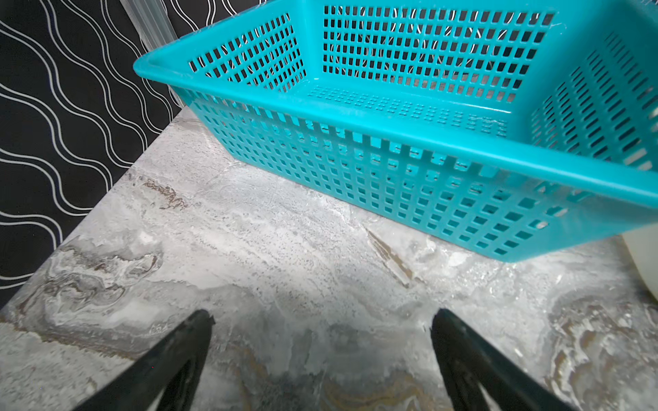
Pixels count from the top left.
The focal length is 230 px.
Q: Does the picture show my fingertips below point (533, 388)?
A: No.
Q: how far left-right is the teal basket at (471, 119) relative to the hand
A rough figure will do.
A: That's 7 inches right.
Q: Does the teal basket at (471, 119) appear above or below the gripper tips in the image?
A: In the image, the teal basket at (471, 119) is above the gripper tips.
